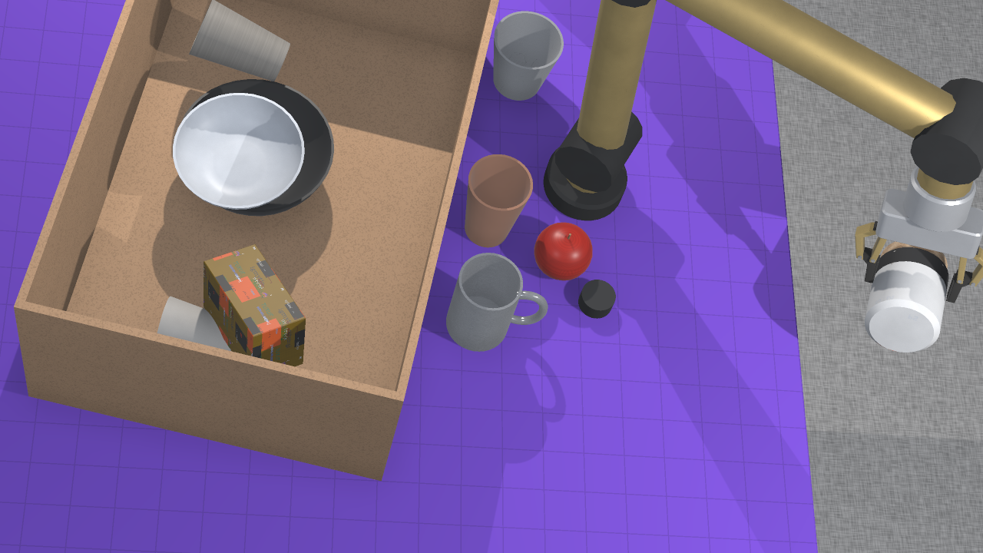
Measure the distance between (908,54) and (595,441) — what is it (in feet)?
5.641

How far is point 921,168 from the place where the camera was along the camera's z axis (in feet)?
6.272

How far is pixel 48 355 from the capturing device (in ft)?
6.244

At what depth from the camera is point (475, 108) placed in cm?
227.8

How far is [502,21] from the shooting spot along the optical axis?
2236 mm

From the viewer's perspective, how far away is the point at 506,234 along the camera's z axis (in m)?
2.172

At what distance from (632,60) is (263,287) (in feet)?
1.540

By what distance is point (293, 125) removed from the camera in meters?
2.106

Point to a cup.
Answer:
(498, 191)

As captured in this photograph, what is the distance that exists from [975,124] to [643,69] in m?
0.579

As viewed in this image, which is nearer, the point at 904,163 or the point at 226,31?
the point at 226,31

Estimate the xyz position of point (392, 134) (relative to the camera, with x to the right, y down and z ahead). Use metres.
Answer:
(-0.122, -0.174, 2.237)

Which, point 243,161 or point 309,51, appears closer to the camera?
point 243,161

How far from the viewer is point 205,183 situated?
2.094 metres

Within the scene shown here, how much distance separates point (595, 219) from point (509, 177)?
138 mm

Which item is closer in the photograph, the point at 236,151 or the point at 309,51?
the point at 236,151

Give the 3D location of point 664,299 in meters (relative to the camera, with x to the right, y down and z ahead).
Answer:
(0.208, 0.028, 2.192)

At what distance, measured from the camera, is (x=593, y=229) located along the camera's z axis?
222.3 cm

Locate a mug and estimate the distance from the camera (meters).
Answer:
(488, 290), 2.134 meters
